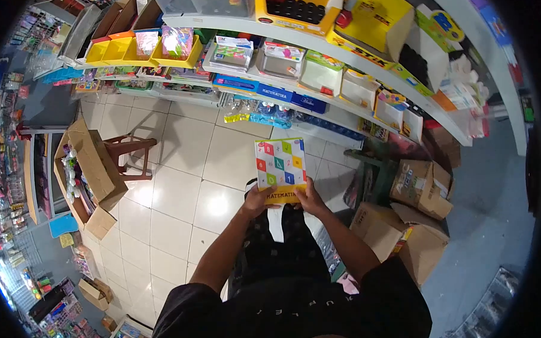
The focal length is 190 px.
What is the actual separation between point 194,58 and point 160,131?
953mm

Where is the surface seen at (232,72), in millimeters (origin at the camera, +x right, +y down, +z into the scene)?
(-122, -324, 549)

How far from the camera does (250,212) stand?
1.718 feet

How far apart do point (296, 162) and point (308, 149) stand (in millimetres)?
738

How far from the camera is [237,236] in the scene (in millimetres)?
487

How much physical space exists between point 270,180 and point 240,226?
0.582 feet

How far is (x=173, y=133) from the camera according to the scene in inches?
48.75

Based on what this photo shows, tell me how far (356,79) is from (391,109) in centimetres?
19.9

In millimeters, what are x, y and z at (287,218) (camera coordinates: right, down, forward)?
(107, 298, 1089)

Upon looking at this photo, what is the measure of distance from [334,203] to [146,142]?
1.498 meters

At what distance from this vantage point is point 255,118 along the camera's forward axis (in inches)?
40.70

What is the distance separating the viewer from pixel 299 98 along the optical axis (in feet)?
2.619

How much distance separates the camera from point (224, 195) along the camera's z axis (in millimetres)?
2448

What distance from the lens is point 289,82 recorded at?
1.854 ft

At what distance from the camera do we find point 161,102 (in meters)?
1.198

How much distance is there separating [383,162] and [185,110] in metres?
1.349

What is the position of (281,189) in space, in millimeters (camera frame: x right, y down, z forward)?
(36, 66, 594)

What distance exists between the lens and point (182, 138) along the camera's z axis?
1.251 meters
